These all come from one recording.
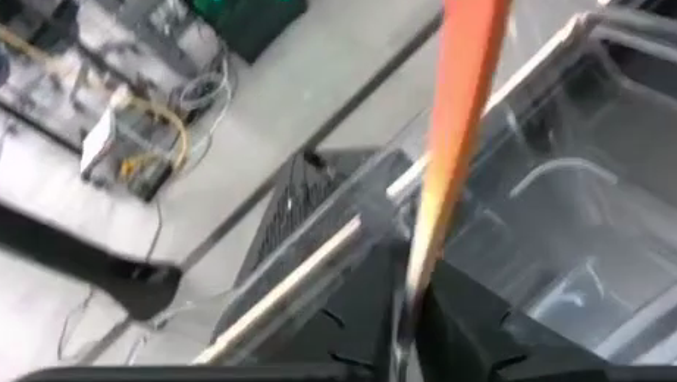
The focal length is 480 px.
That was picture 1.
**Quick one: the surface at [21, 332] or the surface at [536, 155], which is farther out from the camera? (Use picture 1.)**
Between the surface at [536, 155] and the surface at [21, 332], the one lying at greater depth is the surface at [21, 332].

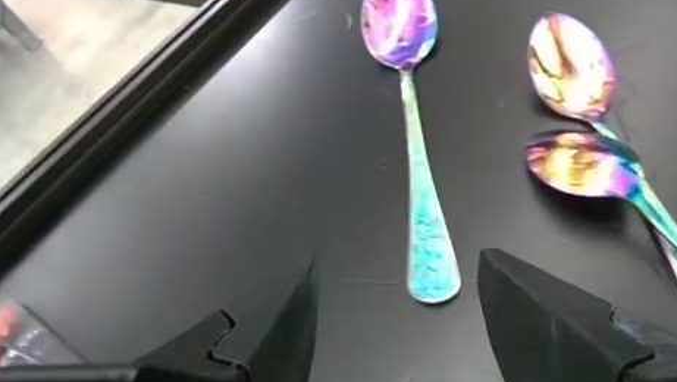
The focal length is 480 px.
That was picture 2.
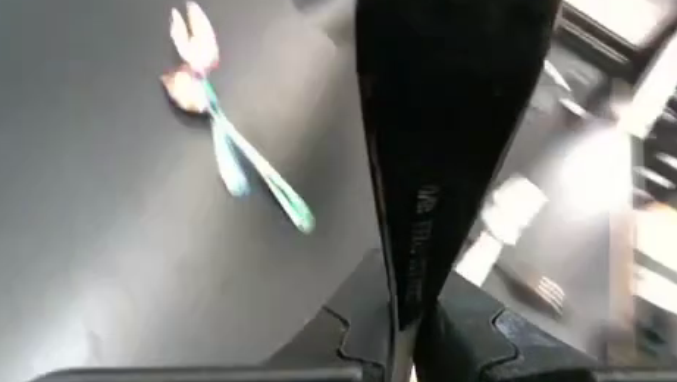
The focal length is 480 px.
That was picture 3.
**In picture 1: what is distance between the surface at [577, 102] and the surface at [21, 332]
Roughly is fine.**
The surface at [577, 102] and the surface at [21, 332] are 261 centimeters apart.

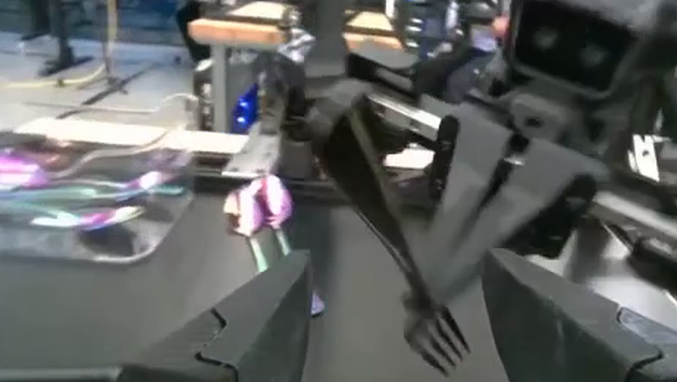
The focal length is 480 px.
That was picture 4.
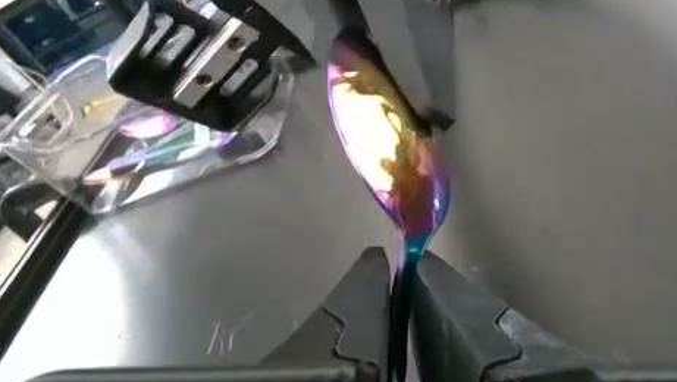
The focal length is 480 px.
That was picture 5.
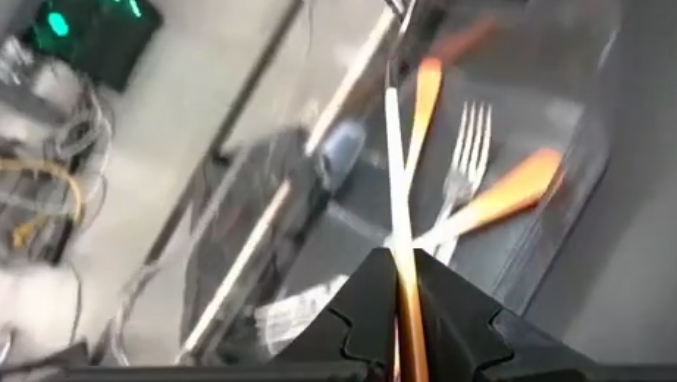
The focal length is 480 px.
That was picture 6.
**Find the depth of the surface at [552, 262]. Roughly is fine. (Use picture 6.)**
From the lens, the surface at [552, 262] is about 24 centimeters away.

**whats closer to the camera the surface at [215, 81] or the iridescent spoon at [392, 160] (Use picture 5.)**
Between the iridescent spoon at [392, 160] and the surface at [215, 81], the nearer to the camera turns out to be the iridescent spoon at [392, 160].

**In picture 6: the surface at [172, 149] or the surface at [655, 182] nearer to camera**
Of the surface at [655, 182] and the surface at [172, 149], the one nearer the lens is the surface at [655, 182].

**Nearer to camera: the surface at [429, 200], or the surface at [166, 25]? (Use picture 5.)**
From the camera's viewpoint, the closer of the surface at [429, 200] and the surface at [166, 25] is the surface at [429, 200].

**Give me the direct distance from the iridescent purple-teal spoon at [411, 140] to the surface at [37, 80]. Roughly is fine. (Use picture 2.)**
Between the iridescent purple-teal spoon at [411, 140] and the surface at [37, 80], the distance is 229 centimeters.

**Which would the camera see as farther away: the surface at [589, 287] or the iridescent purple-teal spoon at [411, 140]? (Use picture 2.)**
Of the surface at [589, 287] and the iridescent purple-teal spoon at [411, 140], the more remote from the camera is the iridescent purple-teal spoon at [411, 140].

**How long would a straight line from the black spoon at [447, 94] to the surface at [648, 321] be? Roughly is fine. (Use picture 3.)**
The 3D distance between the black spoon at [447, 94] and the surface at [648, 321] comes to 50 centimeters.

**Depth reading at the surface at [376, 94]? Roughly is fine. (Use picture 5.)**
From the lens, the surface at [376, 94] is about 11 centimeters away.

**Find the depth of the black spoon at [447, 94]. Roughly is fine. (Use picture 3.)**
The black spoon at [447, 94] has a depth from the camera of 5 centimeters.

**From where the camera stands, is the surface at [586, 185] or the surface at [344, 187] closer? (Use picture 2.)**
In the comparison between the surface at [586, 185] and the surface at [344, 187], the closer to the camera is the surface at [586, 185].

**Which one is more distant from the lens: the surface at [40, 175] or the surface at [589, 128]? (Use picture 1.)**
Seen from the camera, of the surface at [40, 175] and the surface at [589, 128] the further one is the surface at [40, 175].

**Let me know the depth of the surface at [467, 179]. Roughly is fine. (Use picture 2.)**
From where the picture was taken, the surface at [467, 179] is about 21 centimeters away.

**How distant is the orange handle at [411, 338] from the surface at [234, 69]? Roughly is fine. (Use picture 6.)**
Taking depth into account, the surface at [234, 69] and the orange handle at [411, 338] are 187 centimeters apart.

